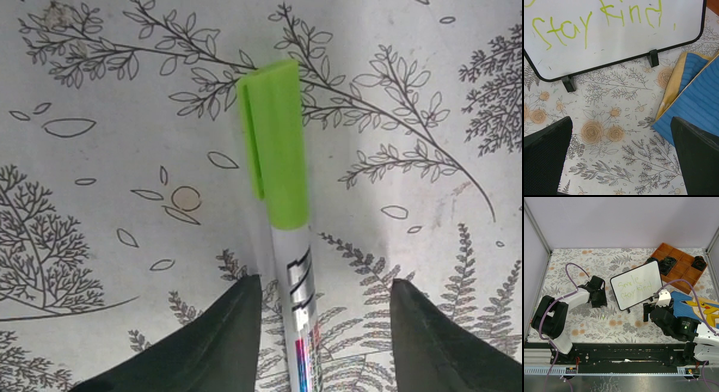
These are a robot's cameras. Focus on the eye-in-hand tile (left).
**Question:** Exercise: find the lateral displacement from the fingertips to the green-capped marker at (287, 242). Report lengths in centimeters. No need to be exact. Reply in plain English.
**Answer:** To line the gripper up with the green-capped marker at (287, 242), it needs to move 1 cm to the left.

